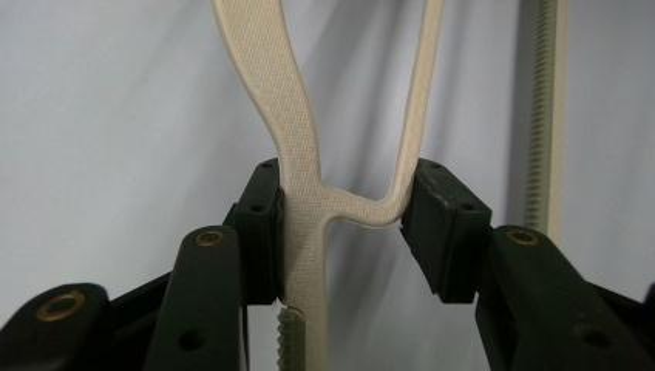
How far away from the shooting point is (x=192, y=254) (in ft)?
0.215

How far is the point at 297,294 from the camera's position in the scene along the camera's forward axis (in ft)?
0.270

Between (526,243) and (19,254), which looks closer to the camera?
(526,243)

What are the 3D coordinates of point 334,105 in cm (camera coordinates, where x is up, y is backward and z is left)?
(3.1, -12.8, -0.3)

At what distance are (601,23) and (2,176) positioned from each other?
0.241 meters

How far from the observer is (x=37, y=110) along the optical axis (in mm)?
130

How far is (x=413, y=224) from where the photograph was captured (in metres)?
0.094

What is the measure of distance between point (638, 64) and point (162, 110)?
18.8 cm

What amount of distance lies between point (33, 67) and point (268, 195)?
0.129 meters

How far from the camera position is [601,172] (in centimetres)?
12.2

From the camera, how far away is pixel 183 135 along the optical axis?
127 millimetres

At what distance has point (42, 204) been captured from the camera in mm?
120

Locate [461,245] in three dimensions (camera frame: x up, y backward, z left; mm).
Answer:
(-13, -75, -30)

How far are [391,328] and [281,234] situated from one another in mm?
54

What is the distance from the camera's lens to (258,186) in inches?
3.35

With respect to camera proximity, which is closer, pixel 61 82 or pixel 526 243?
pixel 526 243

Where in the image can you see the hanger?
[300, 155]
